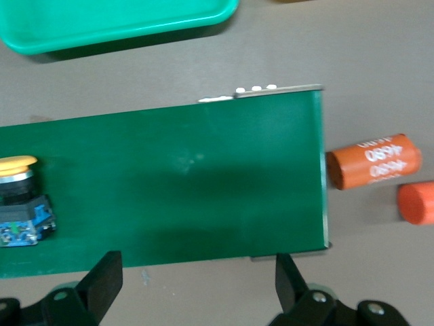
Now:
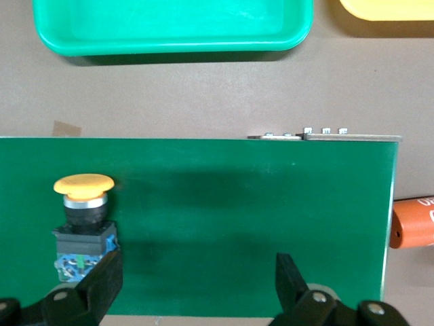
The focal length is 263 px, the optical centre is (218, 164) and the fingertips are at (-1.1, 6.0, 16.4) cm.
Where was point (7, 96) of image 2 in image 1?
out of view
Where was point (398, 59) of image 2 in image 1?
[327, 18]
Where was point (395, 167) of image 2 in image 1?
[320, 114]
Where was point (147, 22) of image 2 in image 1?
[97, 16]
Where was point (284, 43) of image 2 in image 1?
[217, 16]
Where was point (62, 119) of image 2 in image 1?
[37, 113]
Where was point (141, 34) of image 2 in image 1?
[93, 27]
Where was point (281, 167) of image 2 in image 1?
[213, 126]
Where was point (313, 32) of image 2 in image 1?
[246, 3]
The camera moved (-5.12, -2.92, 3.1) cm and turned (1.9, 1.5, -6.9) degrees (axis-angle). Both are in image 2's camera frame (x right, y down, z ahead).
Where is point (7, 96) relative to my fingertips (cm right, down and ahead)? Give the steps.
In image 1: out of view, so can't triangulate
Depth by eye ~ 26.8 cm
Right of the camera ~ -21.8 cm
Down from the camera ~ -7.0 cm
Offset = (right, down, depth) - fingertips = (-21.8, -7.0, 26.8) - (-1.1, 6.0, 16.4) = (-20.7, -13.0, 10.4) cm
Would closing now pinch that exact spot? no
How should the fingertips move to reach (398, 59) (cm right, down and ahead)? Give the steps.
In image 1: (327, 18)
Lens distortion: small
With the camera's turn undone = (327, 18) rotated by (-1.9, -1.5, 6.9) degrees = (333, 44)
Parallax in x = 333 - 398 = -65 px
Pixels from centre = 333 - 218 = 115 px
Depth = (focal length * move right - pixels from centre * move ahead) / parallax = (263 * (-5.12) - 115 * 3.1) / (-65) = (-1346.56 - 356.5) / (-65) = -1703.06 / (-65) = 26.2 cm
Right of the camera ~ 18.1 cm
Down from the camera ~ -10.6 cm
Offset = (right, down, depth) - fingertips = (18.1, -10.6, 26.2) - (-1.1, 6.0, 16.4) = (19.2, -16.6, 9.8) cm
Would closing now pinch that exact spot? no
